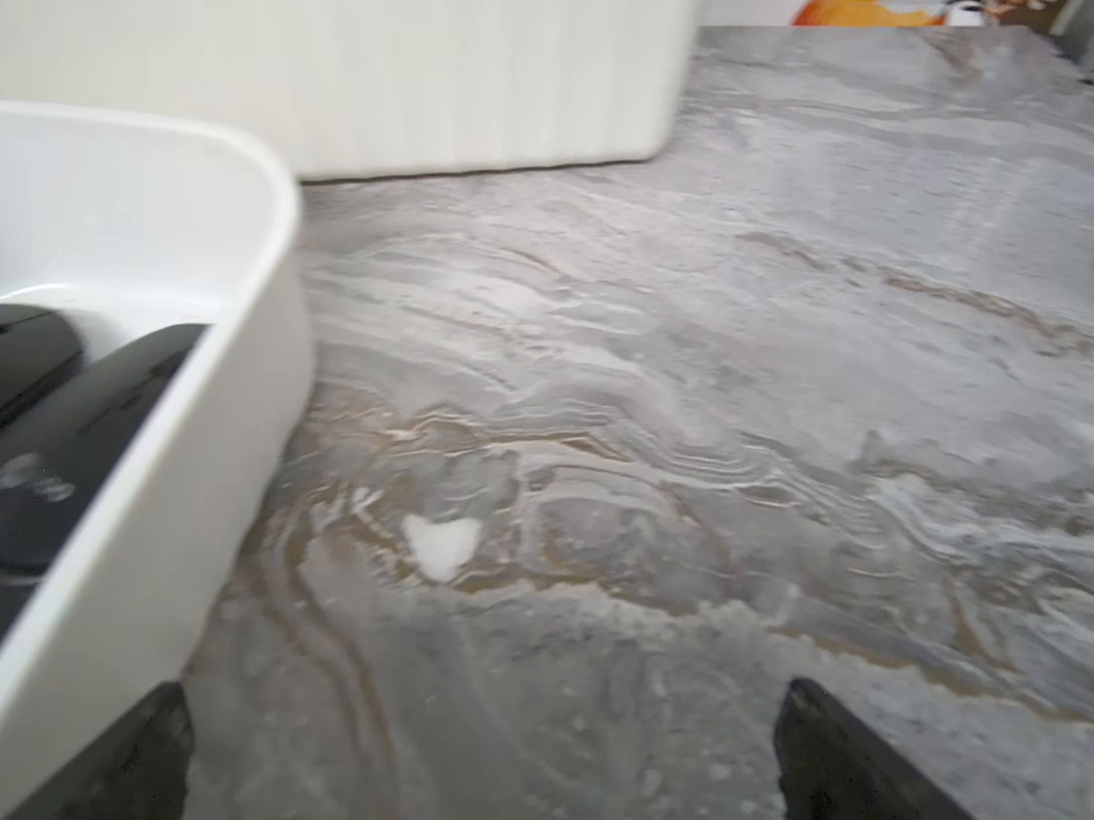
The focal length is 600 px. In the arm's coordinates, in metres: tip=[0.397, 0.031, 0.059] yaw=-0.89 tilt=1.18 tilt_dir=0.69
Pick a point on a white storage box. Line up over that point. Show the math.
White storage box: at (413, 14)
Spot straight below the gripper: (495, 776)
Error right in the image: about -0.030 m
Error up in the image: about 0.202 m
Image right, in the arm's axes = (cos(yaw), sin(yaw)) = (cos(-0.89), sin(-0.89)) = (0.629, -0.777)
Image up, in the arm's axes = (-sin(yaw), cos(yaw)) = (0.777, 0.629)
Move = error right * image right + error up * image up = -0.030 * (0.629, -0.777) + 0.202 * (0.777, 0.629) = (0.138, 0.150) m
Goal = tip + move = (0.397, 0.031) + (0.138, 0.150) = (0.535, 0.181) m
Length of the move = sqrt(0.138^2 + 0.150^2) = 0.204 m
Lined up before the move (within 0.02 m)? 0.204 >= 0.02, so no
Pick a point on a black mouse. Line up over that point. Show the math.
Black mouse: at (16, 502)
Spot straight below the gripper: (495, 776)
Error right in the image: about -0.105 m
Error up in the image: about 0.042 m
Image right, in the arm's axes = (cos(yaw), sin(yaw)) = (cos(-0.89), sin(-0.89)) = (0.629, -0.777)
Image up, in the arm's axes = (-sin(yaw), cos(yaw)) = (0.777, 0.629)
Move = error right * image right + error up * image up = -0.105 * (0.629, -0.777) + 0.042 * (0.777, 0.629) = (-0.033, 0.108) m
Goal = tip + move = (0.397, 0.031) + (-0.033, 0.108) = (0.364, 0.139) m
Length of the move = sqrt((-0.033)^2 + 0.108^2) = 0.113 m
Lined up before the move (within 0.02 m)? 0.113 >= 0.02, so no
